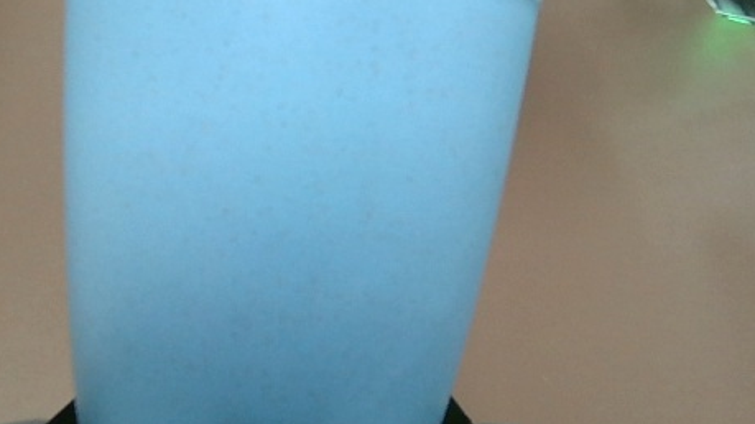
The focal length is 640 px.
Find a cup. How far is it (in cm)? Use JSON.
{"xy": [291, 107], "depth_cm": 9.0}
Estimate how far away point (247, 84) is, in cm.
8.9
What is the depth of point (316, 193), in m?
0.094
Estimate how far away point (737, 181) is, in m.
0.598
